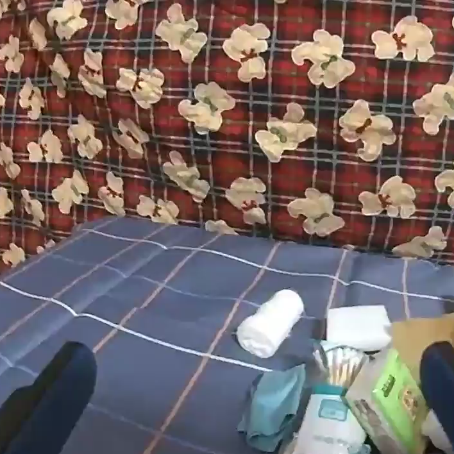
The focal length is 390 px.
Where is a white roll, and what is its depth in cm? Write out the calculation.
Location: (270, 323)
Opposite edges: (256, 310), (288, 336)
Size in pixels = √((288 - 256)² + (336 - 310)²) = 41 px
Physical size ≈ 3.6 cm
Distance from the camera = focal length · physical size / size in pixels = 390 · 3.6 / 41 = 34.2 cm
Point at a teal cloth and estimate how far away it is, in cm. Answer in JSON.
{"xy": [274, 404], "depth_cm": 23.9}
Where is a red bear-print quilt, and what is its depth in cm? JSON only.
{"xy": [332, 50], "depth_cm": 42.8}
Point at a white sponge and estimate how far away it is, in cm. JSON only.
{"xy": [357, 326], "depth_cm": 31.3}
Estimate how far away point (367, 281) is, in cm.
46.0
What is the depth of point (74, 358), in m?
0.09
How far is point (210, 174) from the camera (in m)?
0.54
